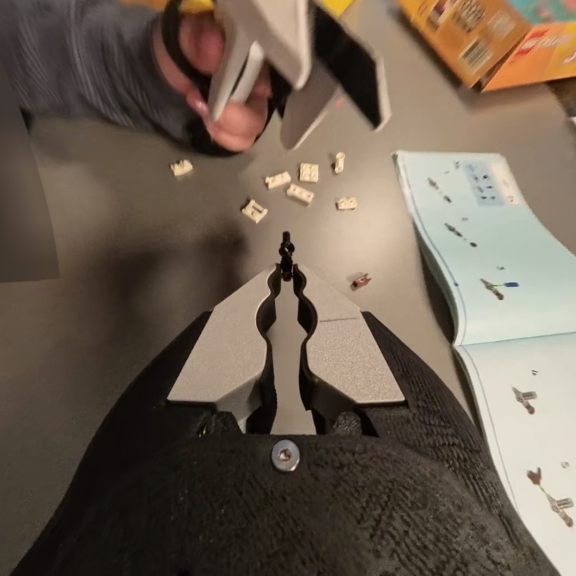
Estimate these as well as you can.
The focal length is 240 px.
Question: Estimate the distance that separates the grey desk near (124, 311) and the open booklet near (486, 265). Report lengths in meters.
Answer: 0.274 m

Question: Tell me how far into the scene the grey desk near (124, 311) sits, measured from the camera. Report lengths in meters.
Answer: 0.165 m

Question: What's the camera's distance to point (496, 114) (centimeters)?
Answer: 28.4 cm

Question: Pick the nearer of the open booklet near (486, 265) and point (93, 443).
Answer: point (93, 443)

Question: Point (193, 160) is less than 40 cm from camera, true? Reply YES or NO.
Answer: YES

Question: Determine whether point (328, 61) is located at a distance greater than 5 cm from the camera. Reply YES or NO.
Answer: YES

